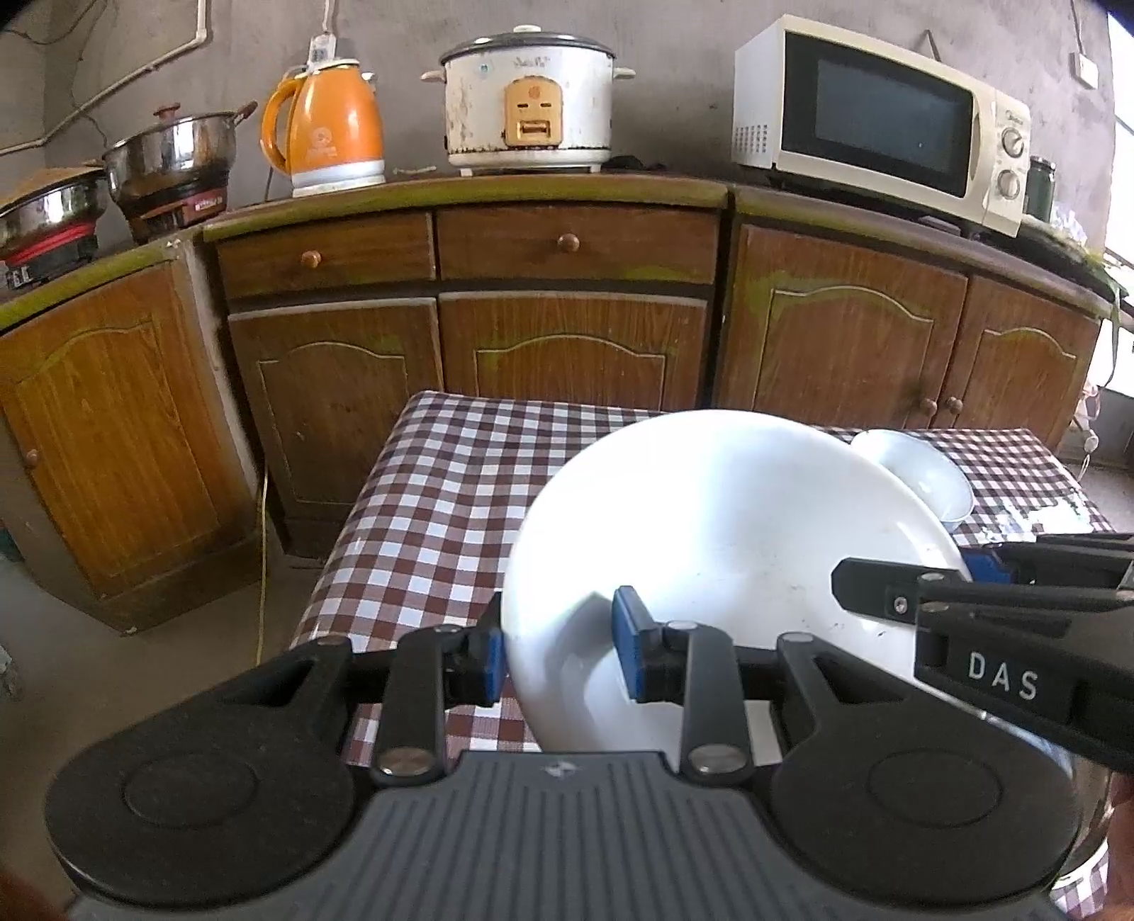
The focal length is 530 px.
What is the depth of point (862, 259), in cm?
57.6
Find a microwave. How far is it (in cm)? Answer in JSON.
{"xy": [879, 125], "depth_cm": 51.8}
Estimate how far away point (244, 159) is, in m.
0.784
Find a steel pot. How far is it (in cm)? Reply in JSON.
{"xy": [174, 153], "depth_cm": 60.3}
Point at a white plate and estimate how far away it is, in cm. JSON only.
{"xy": [716, 539], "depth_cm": 18.1}
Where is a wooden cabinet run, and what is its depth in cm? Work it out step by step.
Pixel: (575, 334)
Edges: (442, 337), (703, 355)
Size in the image = √((703 - 442)² + (355 - 337)²) = 262 px
Real size ≈ 36.2 cm
Depth = focal length × real size / size in the image = 530 × 36.2 / 262 = 73.2 cm
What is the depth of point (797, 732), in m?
0.073
